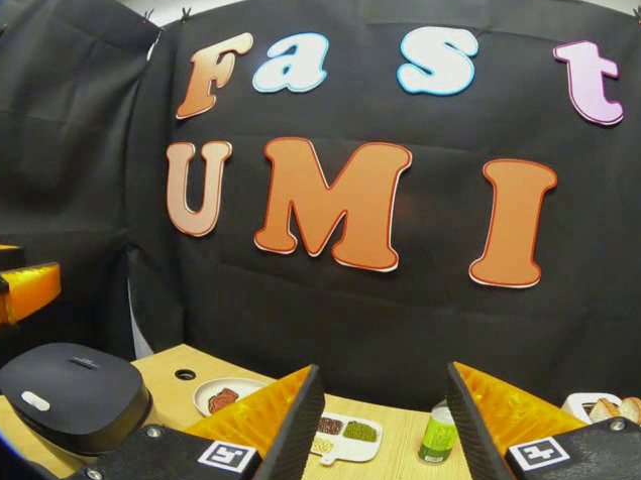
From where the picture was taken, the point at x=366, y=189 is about 704 mm away.
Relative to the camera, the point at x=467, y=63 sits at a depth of 594 mm.
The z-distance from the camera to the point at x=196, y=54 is 913 mm.
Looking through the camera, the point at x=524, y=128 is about 564 mm away.
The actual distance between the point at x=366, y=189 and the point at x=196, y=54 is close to 858 mm.
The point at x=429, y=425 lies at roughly 442 mm from the camera.
